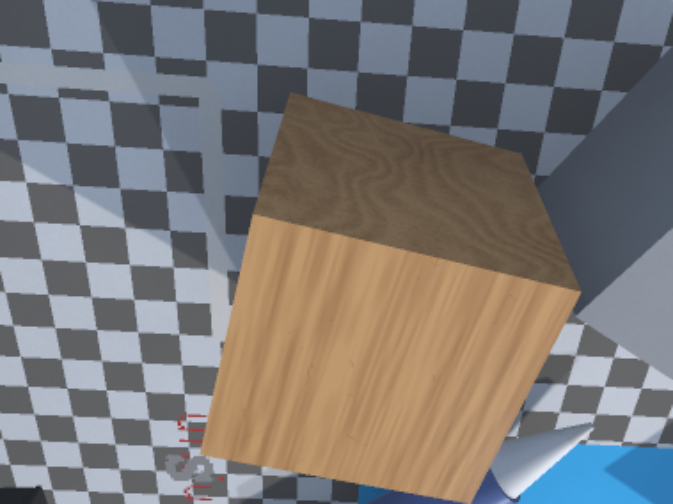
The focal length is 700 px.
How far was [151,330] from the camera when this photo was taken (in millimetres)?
153

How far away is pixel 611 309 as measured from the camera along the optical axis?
99 millimetres

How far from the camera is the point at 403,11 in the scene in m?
0.114

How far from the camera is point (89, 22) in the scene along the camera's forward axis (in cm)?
11.8

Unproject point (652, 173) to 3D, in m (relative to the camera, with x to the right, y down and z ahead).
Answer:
(0.047, -0.012, 0.101)

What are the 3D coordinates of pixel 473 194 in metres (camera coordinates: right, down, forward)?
(0.021, -0.009, 0.107)

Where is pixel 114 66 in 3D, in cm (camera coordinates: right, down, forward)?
(-3.8, -3.2, 12.2)

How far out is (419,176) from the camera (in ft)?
0.351

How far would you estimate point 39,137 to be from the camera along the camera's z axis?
13.0cm

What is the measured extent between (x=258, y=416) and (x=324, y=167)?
0.038 metres

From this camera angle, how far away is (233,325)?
0.313ft

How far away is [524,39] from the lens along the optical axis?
0.378 ft

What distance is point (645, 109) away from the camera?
0.112m
